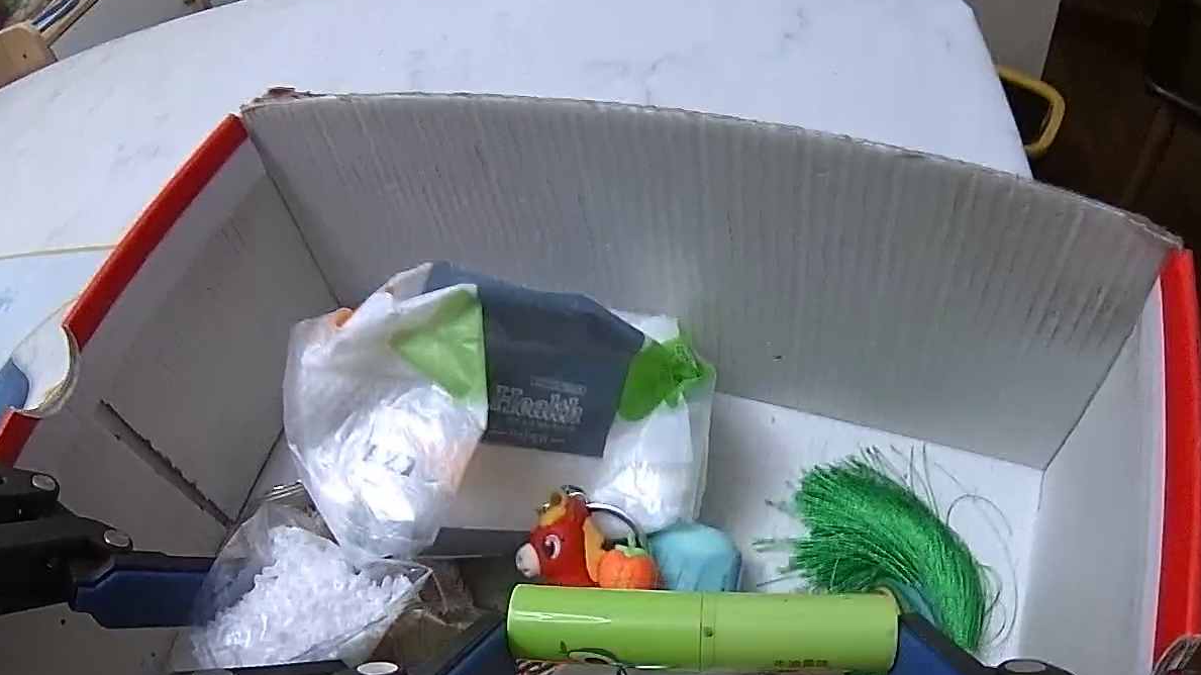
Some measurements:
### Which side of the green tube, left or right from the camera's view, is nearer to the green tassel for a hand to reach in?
right

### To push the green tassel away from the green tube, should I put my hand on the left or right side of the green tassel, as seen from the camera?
left

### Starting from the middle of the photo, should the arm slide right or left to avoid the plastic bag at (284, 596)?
right

